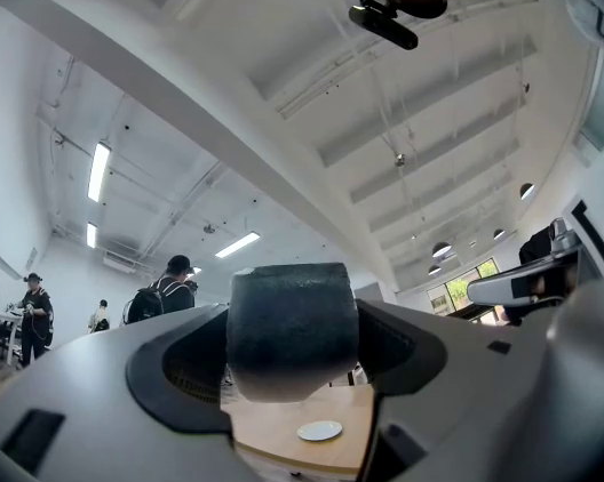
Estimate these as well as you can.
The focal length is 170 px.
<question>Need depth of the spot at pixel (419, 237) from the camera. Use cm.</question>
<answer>approx. 564.8 centimetres</answer>
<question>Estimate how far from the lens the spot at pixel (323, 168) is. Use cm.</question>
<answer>approx. 274.1 centimetres</answer>
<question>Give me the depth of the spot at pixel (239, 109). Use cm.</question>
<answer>approx. 106.2 centimetres</answer>
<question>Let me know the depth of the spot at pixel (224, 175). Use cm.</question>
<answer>approx. 250.0 centimetres</answer>
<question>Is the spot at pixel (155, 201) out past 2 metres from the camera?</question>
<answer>yep</answer>
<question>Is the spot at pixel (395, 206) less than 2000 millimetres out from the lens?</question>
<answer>nope</answer>
